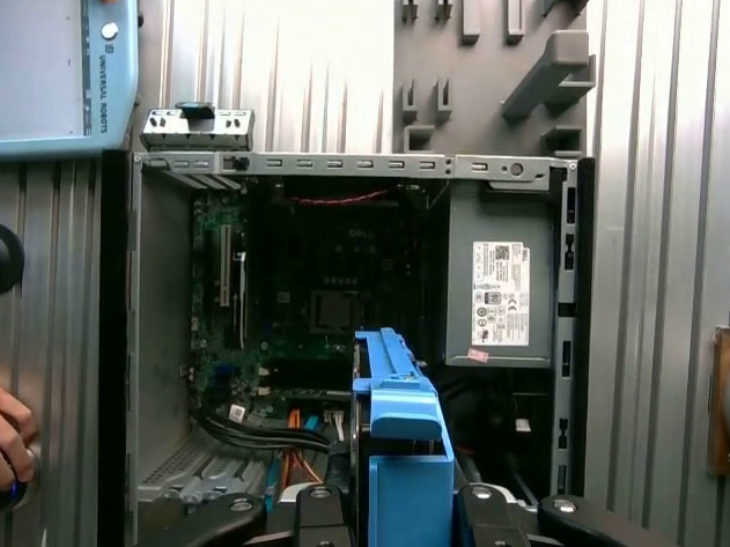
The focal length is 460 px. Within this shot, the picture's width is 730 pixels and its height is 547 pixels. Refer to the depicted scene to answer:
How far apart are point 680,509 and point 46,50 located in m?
0.840

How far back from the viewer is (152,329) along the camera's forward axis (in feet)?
1.298

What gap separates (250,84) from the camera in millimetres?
506

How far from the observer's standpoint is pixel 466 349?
1.122ft

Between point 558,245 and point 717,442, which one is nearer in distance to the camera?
point 558,245

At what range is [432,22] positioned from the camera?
1.618ft

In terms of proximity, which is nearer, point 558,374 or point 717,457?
point 558,374

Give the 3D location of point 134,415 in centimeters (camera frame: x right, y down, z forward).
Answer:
(-17.2, 10.6, 33.8)

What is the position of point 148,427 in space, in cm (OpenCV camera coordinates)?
(-18.7, 13.3, 39.1)

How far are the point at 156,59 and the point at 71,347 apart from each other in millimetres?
337

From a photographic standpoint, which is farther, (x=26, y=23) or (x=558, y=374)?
(x=26, y=23)

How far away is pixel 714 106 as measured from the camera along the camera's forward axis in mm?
494

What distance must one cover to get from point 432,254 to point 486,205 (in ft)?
0.380

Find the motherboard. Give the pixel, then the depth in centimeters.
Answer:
(324, 286), 48.2 centimeters

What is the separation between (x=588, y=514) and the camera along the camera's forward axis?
0.102m

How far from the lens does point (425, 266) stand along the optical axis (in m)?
0.482

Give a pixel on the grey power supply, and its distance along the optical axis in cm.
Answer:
(503, 279), 34.1 cm

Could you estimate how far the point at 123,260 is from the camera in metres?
0.335

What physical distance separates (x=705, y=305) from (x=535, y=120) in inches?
10.79
